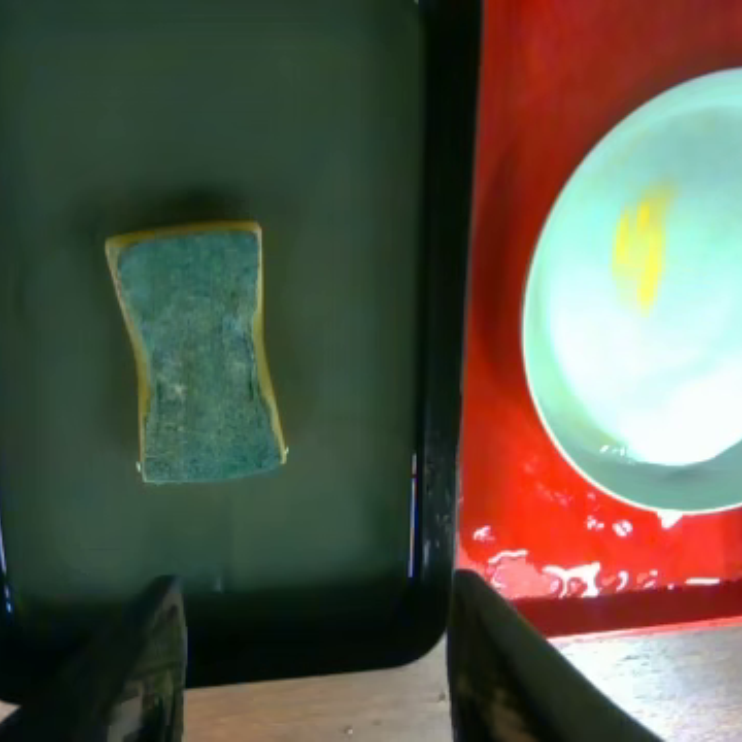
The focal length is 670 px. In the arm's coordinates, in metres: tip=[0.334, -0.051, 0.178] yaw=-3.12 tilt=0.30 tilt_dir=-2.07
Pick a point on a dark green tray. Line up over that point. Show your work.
Dark green tray: pixel (97, 120)
Spot straight below the gripper: (255, 379)
Gap right in the picture ≈ -0.055 m
Gap up in the picture ≈ 0.093 m
Picture right, in the arm's axes = (cos(yaw), sin(yaw)) = (cos(-3.12), sin(-3.12)) = (-1.000, -0.022)
Picture up, in the arm's axes = (-sin(yaw), cos(yaw)) = (0.022, -1.000)
Move = gap right · picture right + gap up · picture up = -0.055 · (-1.000, -0.022) + 0.093 · (0.022, -1.000) = (0.057, -0.092) m
Target = tip + move = (0.334, -0.051) + (0.057, -0.092) = (0.391, -0.143) m
Distance to move = √(0.057² + (-0.092)²) = 0.108 m
Lined up already (within 0.02 m)? 0.108 ≥ 0.02, so no
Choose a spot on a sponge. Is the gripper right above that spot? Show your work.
Sponge: pixel (184, 268)
Spot straight below the gripper: (255, 379)
Gap right in the picture ≈ -0.024 m
Gap up in the picture ≈ 0.041 m
Picture right, in the arm's axes = (cos(yaw), sin(yaw)) = (cos(-3.12), sin(-3.12)) = (-1.000, -0.022)
Picture up, in the arm's axes = (-sin(yaw), cos(yaw)) = (0.022, -1.000)
Move = gap right · picture right + gap up · picture up = -0.024 · (-1.000, -0.022) + 0.041 · (0.022, -1.000) = (0.025, -0.040) m
Target = tip + move = (0.334, -0.051) + (0.025, -0.040) = (0.359, -0.091) m
Distance to move = √(0.025² + (-0.040)²) = 0.047 m
Lined up (within 0.02 m)? 0.047 ≥ 0.02, so no
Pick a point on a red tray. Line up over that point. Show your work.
Red tray: pixel (600, 567)
Spot straight below the gripper: (255, 379)
Gap right in the picture ≈ 0.167 m
Gap up in the picture ≈ -0.104 m
Picture right, in the arm's axes = (cos(yaw), sin(yaw)) = (cos(-3.12), sin(-3.12)) = (-1.000, -0.022)
Picture up, in the arm's axes = (-sin(yaw), cos(yaw)) = (0.022, -1.000)
Move = gap right · picture right + gap up · picture up = 0.167 · (-1.000, -0.022) + (-0.104) · (0.022, -1.000) = (-0.169, 0.100) m
Target = tip + move = (0.334, -0.051) + (-0.169, 0.100) = (0.165, 0.049) m
Distance to move = √((-0.169)² + 0.100²) = 0.196 m
Lined up already (within 0.02 m)? 0.196 ≥ 0.02, so no
